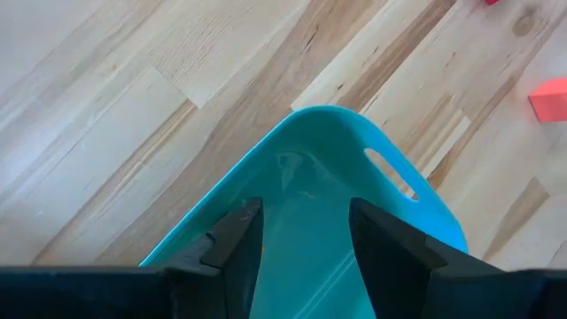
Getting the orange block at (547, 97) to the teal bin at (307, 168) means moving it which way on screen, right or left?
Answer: Left
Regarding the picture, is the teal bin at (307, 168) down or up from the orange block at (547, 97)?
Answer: Down
